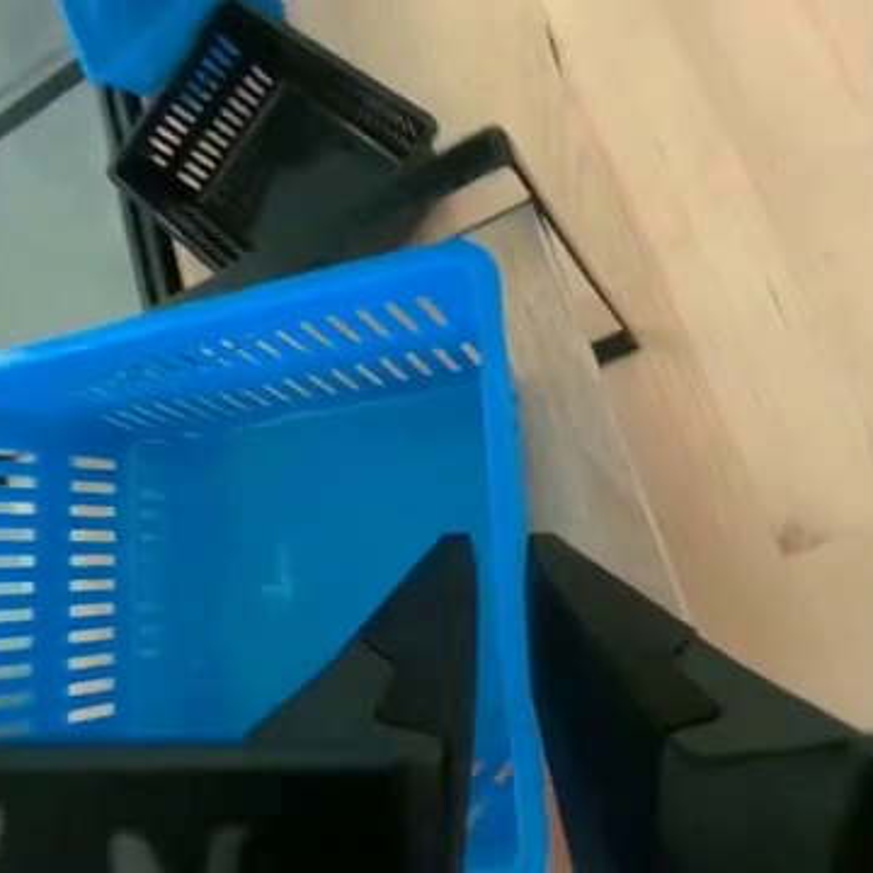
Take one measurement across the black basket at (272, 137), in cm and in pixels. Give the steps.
True size ≈ 12.4 cm
Opposite edges: (201, 258), (338, 58)
Size in pixels = √((338 - 201)² + (258 - 58)²) = 242 px
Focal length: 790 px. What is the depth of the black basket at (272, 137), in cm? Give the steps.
Depth = focal length · true size / size in pixels = 790 · 12.4 / 242 = 40.5 cm
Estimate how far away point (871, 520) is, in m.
0.29
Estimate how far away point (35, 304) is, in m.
1.64
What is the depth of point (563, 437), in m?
0.19
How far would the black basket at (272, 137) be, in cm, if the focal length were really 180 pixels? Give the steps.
Depth = focal length · true size / size in pixels = 180 · 12.4 / 242 = 9.2 cm
